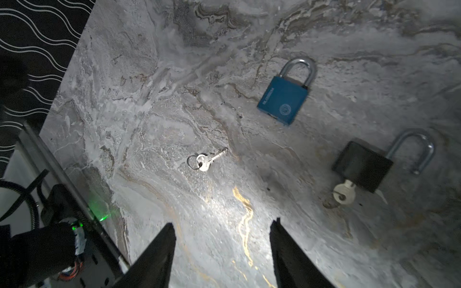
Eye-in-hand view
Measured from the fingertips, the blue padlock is 4.8 inches away.
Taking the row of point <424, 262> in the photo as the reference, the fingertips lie above it.
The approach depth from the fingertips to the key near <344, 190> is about 1.8 inches.
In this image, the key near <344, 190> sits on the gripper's right.
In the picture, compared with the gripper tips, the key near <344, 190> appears higher.
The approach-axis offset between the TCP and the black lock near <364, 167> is 1.8 inches.
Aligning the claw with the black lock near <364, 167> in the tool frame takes 4.6 inches to the right and 0.4 inches up.
